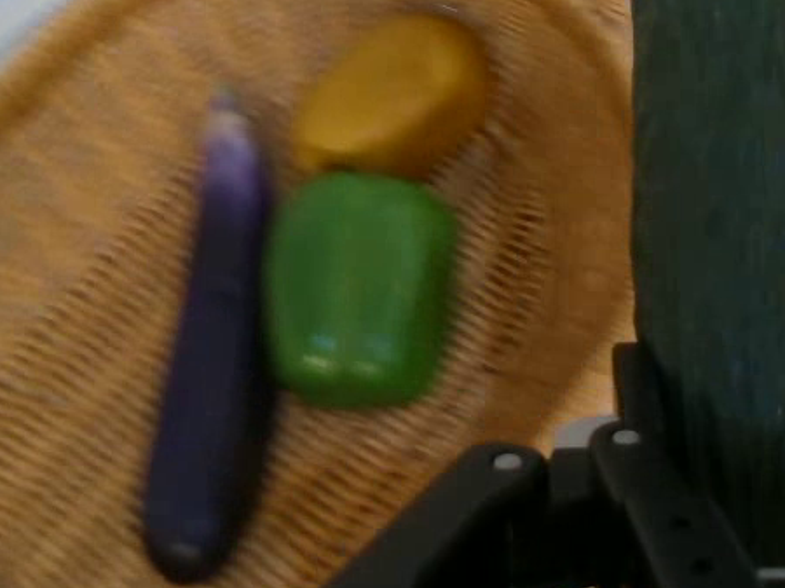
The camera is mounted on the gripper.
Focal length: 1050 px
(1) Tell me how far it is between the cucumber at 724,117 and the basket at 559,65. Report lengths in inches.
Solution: ~10.5 in
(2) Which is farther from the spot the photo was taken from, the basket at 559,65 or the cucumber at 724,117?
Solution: the basket
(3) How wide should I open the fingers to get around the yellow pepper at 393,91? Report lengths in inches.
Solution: ~2.8 in
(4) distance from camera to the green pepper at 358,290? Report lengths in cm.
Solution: ~36.4 cm
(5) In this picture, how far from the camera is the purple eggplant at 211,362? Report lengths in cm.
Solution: ~38.1 cm
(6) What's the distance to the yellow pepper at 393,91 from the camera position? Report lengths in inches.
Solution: ~15.8 in
